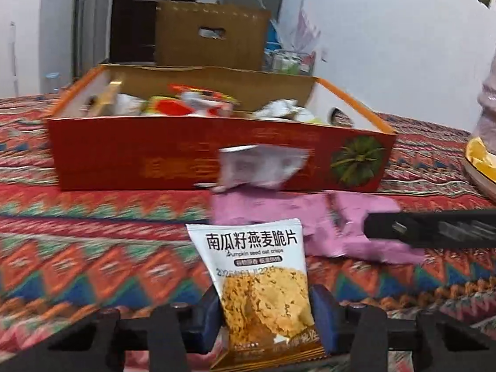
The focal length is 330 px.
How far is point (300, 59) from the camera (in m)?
1.874
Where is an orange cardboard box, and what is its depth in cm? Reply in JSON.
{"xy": [132, 157], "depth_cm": 25.5}
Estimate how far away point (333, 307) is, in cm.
11.2
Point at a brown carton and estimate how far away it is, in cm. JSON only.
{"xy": [211, 36], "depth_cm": 99.9}
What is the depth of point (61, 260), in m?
0.192
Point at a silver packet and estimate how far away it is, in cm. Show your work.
Position in the image: (259, 168)
Opposite edges: (220, 169), (304, 165)
Span in the image = sqrt((304 - 220)^2 + (169 - 165)^2) = 84 px
Real span: about 6.4 cm
Depth = focal length * real span / span in the image = 330 * 6.4 / 84 = 25.1 cm
